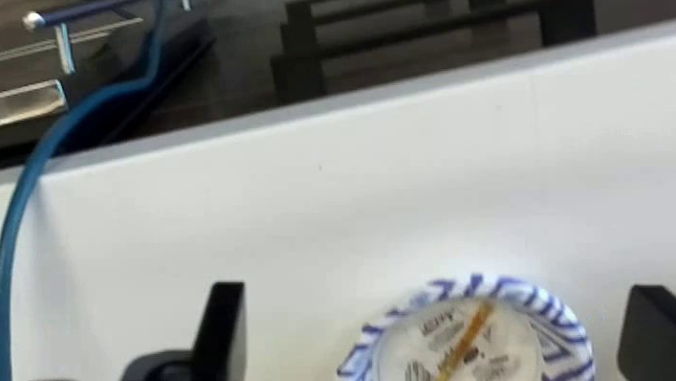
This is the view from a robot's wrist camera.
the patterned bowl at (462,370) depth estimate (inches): 16.9
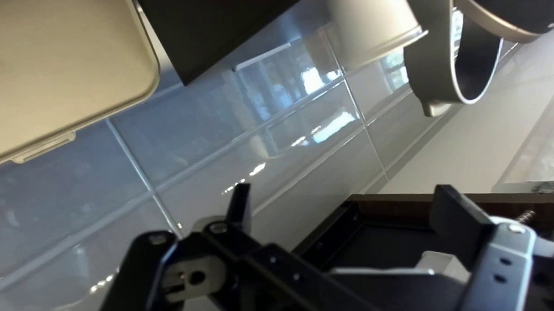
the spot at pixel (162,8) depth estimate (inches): 10.5
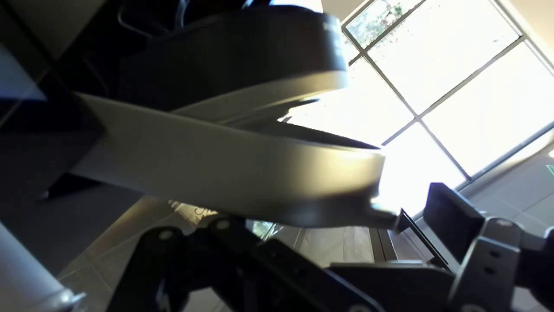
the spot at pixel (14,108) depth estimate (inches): 3.9
